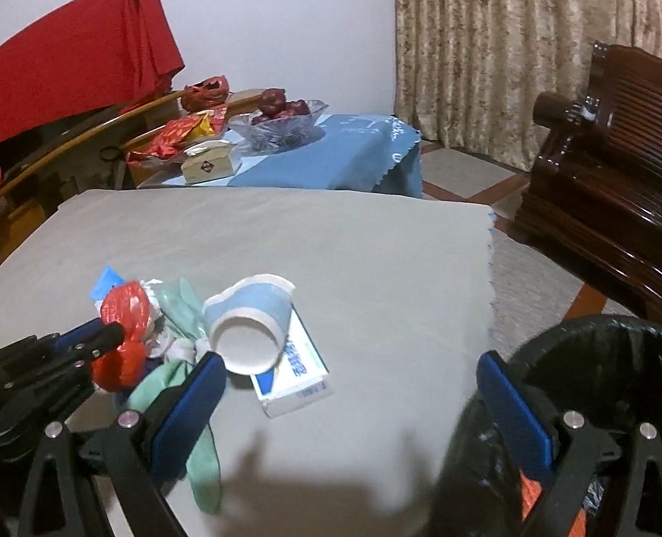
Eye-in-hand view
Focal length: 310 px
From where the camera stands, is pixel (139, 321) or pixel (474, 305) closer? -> pixel (139, 321)
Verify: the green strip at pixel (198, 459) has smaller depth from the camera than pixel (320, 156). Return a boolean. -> true
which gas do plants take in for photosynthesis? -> carbon dioxide
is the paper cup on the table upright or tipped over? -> The paper cup is tipped over on its side.
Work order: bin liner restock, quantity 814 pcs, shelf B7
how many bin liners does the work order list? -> The work order lists 814 pcs.
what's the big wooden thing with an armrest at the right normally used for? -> sitting on
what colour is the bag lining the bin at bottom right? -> black
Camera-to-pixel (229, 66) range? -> around 57.7 in
